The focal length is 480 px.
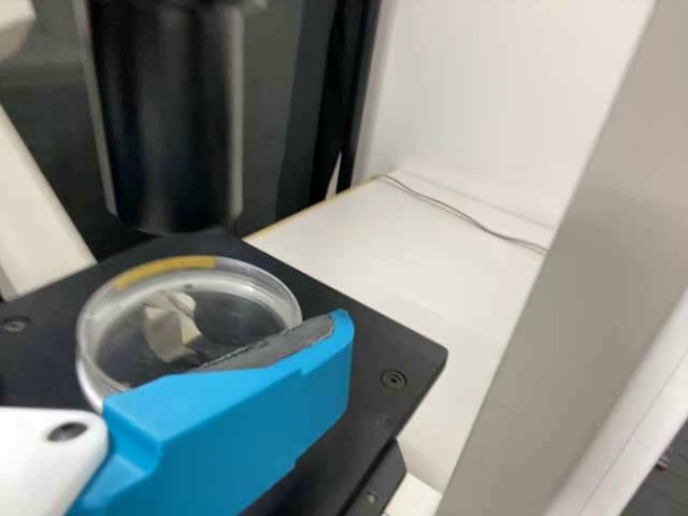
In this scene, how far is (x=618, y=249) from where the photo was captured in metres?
0.11

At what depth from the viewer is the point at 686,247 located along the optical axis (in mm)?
101

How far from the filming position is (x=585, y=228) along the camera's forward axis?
0.11 metres

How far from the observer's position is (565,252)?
0.12m

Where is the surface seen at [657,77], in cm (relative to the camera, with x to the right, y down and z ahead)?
(6.1, -3.5, 9.4)

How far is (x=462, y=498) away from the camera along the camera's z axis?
169 mm

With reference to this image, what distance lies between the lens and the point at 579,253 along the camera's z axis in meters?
0.12

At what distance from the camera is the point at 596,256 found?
0.373 ft

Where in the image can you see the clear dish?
[182,290]

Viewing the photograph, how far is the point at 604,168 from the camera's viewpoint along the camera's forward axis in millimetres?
106
